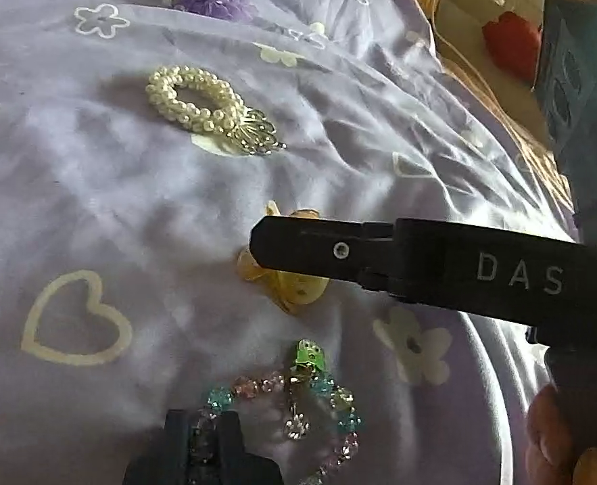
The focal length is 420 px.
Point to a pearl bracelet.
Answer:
[192, 100]

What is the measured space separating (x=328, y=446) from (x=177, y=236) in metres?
0.101

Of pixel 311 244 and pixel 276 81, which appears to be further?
pixel 276 81

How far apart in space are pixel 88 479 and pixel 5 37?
288 mm

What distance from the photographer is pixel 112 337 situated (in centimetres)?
12.3

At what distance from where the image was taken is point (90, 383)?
0.356 ft

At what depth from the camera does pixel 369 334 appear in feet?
0.548

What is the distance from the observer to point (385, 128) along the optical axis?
1.096ft

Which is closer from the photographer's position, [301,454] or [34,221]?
[301,454]

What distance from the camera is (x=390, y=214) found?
24.5 cm

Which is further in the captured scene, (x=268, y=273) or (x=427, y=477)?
(x=268, y=273)

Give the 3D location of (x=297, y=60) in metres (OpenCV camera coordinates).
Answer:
(0.006, -0.154, 0.331)

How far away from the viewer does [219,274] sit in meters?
0.161

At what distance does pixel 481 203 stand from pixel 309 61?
17.7cm

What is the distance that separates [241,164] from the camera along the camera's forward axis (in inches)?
8.69

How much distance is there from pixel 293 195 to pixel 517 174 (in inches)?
19.98

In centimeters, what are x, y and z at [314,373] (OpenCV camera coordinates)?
(0.6, 4.5, 14.2)

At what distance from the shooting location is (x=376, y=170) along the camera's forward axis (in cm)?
27.5

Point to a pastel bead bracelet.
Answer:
(334, 410)
